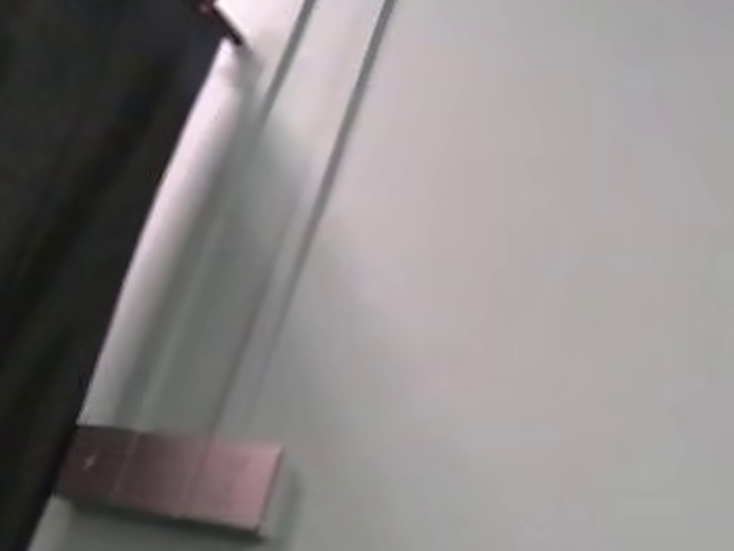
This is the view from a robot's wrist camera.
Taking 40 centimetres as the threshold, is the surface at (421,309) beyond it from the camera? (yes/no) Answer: yes
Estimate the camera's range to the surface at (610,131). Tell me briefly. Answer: Estimated at 95.6 centimetres.
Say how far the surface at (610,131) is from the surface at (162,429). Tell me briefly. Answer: The distance is about 61.7 centimetres.
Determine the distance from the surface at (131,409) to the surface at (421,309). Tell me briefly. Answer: Around 36.0 centimetres, point to point.
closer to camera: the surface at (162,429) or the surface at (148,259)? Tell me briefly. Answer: It's the surface at (162,429).
